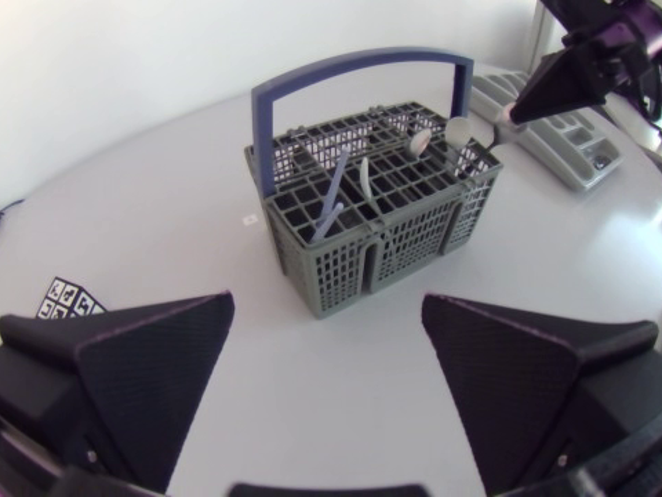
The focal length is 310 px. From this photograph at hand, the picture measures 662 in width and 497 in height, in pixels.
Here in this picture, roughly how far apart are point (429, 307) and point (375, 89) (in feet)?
2.10

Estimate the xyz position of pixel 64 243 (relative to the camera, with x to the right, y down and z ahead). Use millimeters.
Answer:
(-436, 2, 374)

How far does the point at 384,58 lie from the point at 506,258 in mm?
275

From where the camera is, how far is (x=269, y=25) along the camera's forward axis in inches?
21.43

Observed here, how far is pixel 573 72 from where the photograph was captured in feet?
0.49

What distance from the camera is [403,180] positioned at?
26.1 cm

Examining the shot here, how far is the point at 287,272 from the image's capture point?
1.079ft

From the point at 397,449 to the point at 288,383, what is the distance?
0.12m

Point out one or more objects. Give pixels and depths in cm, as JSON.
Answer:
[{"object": "basket", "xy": [374, 242], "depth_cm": 24.6}, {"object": "tray", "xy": [562, 138], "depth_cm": 44.8}]

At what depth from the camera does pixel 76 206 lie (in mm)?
425

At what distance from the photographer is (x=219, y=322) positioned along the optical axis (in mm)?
94

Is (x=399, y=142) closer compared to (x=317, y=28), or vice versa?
(x=399, y=142)

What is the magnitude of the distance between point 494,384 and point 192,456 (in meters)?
0.28

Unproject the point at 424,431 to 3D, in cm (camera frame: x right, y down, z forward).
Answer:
(8.3, 16.5, 23.7)

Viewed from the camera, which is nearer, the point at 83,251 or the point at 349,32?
the point at 83,251

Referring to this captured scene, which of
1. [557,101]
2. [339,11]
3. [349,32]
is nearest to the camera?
[557,101]

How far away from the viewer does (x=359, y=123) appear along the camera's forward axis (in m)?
0.31

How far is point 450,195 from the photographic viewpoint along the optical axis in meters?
0.27
